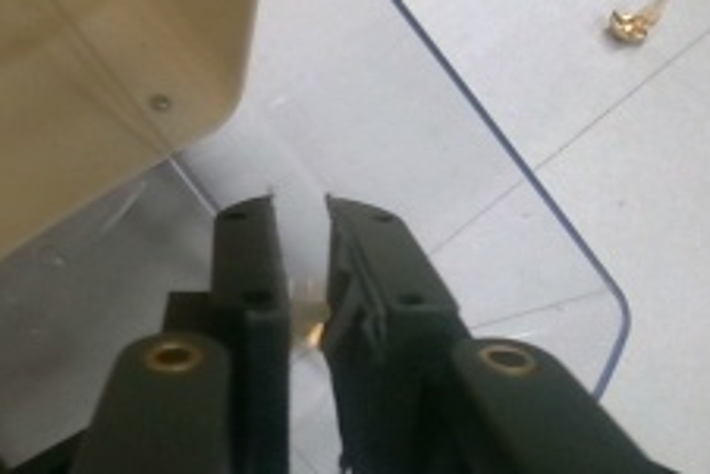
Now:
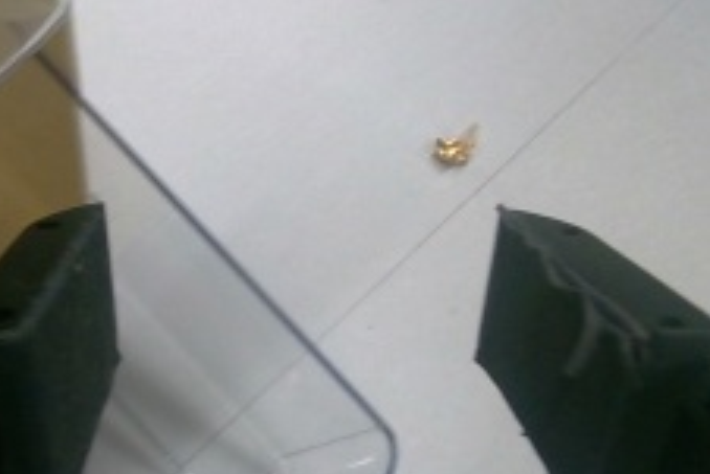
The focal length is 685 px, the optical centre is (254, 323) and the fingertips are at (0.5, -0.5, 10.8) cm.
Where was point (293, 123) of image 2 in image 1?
out of view
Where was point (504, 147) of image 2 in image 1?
[690, 27]
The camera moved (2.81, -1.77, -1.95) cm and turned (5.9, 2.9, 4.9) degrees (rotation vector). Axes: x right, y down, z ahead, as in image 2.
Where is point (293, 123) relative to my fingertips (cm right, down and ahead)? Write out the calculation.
Same point in image 1: out of view, so can't triangulate
Depth ~ 25.0 cm
Right of the camera = (x - centre x) * depth / focal length = (293 - 254) * 25.0 / 685 = 1.4 cm
Down from the camera = (y - centre y) * depth / focal length = (123 - 323) * 25.0 / 685 = -7.3 cm
From the fingertips = (right, down, depth) - fingertips = (1.4, -7.3, 25.0) - (0.5, -0.5, 10.8) = (0.9, -6.8, 14.2) cm
Would closing now pinch that exact spot? no
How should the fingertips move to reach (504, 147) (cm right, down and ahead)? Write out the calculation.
Same point in image 1: (690, 27)
Lens distortion: small
Corrected for the turn = (690, 27) rotated by (-5.9, -2.9, -4.9) degrees = (605, 83)
Shift in x = 605 - 504 = 101 px
Pixels from centre = 605 - 254 = 351 px
Depth = (focal length * move right - pixels from centre * move ahead) / shift = (685 * 2.81 - 351 * (-1.95)) / 101 = (1924.85 - (-684.45)) / 101 = 2609.3 / 101 = 25.8 cm
Right of the camera = (x - centre x) * depth / focal length = (504 - 254) * 25.8 / 685 = 9.4 cm
Down from the camera = (y - centre y) * depth / focal length = (147 - 323) * 25.8 / 685 = -6.6 cm
From the fingertips = (right, down, depth) - fingertips = (9.4, -6.6, 25.8) - (0.5, -0.5, 10.8) = (8.9, -6.1, 15.0) cm
Would closing now pinch that exact spot? no
